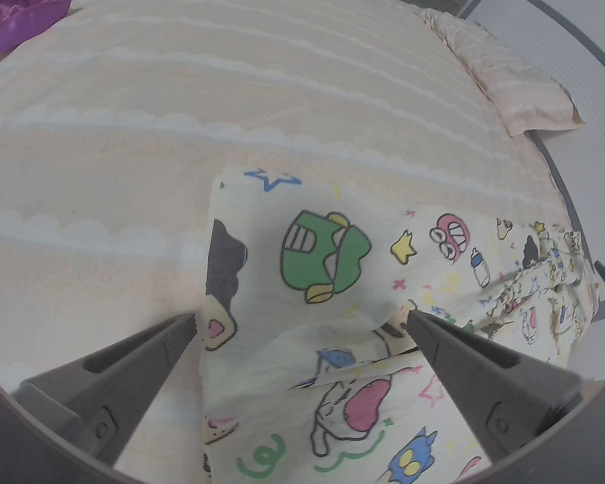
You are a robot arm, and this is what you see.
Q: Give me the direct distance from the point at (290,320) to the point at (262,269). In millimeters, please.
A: Approx. 27 mm
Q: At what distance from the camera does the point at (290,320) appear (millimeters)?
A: Approx. 106 mm
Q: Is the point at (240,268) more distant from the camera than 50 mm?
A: Yes
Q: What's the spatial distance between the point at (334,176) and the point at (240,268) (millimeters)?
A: Approx. 86 mm
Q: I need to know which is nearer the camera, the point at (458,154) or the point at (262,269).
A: The point at (262,269)
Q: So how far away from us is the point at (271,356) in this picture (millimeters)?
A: Approx. 98 mm
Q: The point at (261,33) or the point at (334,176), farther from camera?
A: The point at (261,33)
